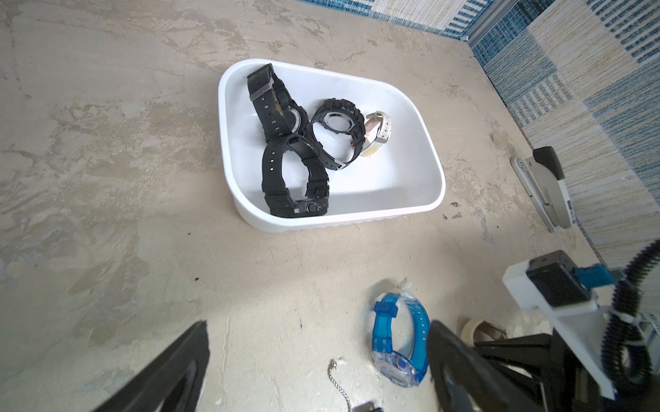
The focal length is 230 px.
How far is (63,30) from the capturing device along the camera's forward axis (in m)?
0.231

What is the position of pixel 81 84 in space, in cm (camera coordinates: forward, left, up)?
(21.9, 22.6, 10.3)

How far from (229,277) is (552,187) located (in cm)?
56.2

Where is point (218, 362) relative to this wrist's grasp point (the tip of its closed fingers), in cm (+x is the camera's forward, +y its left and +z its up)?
(8.7, 7.9, -7.0)

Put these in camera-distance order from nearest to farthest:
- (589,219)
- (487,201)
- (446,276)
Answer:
(446,276) < (487,201) < (589,219)

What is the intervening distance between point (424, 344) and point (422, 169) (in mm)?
190

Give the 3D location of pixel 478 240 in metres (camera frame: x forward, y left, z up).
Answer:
(0.350, -0.243, -0.058)

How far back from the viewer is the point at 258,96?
0.651ft

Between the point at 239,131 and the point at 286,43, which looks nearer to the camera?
the point at 239,131

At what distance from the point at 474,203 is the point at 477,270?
0.110m

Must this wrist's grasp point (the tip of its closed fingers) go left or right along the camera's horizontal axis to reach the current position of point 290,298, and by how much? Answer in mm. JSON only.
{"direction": "left", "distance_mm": 27}

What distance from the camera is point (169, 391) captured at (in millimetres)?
66

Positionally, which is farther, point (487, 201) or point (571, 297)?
point (487, 201)

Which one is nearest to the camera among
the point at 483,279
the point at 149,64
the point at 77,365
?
the point at 77,365

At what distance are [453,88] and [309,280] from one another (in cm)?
50.8

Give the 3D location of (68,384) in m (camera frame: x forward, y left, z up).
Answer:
(0.150, 0.162, -0.113)

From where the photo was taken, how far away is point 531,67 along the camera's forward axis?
21.49 inches

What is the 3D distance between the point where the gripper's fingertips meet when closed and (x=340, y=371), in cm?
15.4

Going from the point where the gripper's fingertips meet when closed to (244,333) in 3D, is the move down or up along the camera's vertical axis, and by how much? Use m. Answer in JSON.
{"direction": "down", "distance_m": 0.056}

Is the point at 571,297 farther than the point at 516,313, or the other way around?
the point at 516,313

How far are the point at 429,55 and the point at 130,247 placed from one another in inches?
24.61

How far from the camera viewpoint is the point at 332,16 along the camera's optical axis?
1.405ft

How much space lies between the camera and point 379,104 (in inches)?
12.17

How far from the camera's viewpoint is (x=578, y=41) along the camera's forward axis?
1.570 feet

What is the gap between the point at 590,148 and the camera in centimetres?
48.9

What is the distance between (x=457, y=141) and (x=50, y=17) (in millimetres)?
570

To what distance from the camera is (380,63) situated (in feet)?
1.410
